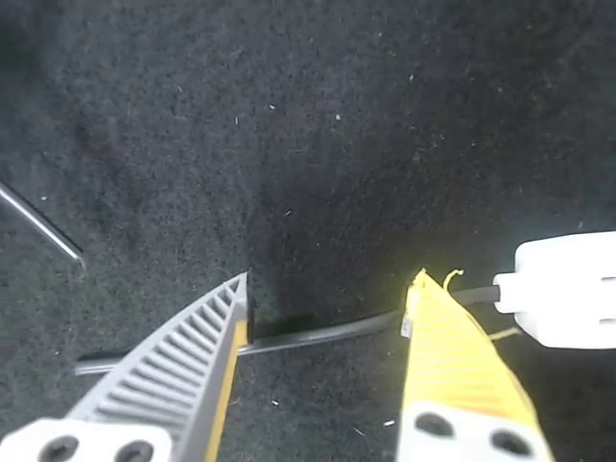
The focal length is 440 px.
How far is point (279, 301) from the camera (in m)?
0.139
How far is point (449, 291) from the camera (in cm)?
13.8
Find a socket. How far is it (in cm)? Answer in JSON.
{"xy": [569, 288], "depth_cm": 12.2}
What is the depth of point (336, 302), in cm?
13.9
